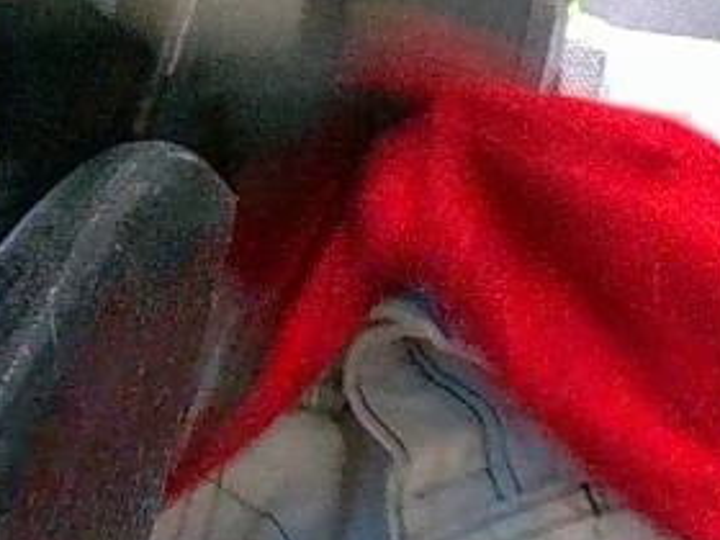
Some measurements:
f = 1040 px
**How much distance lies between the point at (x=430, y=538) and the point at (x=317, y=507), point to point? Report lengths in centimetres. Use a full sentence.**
The Euclidean distance from the point at (x=430, y=538) to the point at (x=317, y=507) measures 3.2 centimetres.

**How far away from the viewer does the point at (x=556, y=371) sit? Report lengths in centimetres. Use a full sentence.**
The scene depth at the point at (x=556, y=371) is 24.5 centimetres.

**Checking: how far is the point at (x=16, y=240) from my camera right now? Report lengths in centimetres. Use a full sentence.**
The point at (x=16, y=240) appears at a camera distance of 8.0 centimetres.

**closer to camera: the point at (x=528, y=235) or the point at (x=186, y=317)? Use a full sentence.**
Of the point at (x=528, y=235) and the point at (x=186, y=317), the lower depth value goes to the point at (x=186, y=317).

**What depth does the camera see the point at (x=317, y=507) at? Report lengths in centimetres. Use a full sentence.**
The point at (x=317, y=507) lies at roughly 28.9 centimetres from the camera.

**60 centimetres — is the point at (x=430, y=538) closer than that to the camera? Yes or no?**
Yes.

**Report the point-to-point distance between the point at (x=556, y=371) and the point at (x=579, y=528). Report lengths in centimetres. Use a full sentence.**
The real-world distance between the point at (x=556, y=371) and the point at (x=579, y=528) is approximately 5.3 centimetres.

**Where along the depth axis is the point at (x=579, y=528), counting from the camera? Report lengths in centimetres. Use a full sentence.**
The distance from the camera to the point at (x=579, y=528) is 27.4 centimetres.

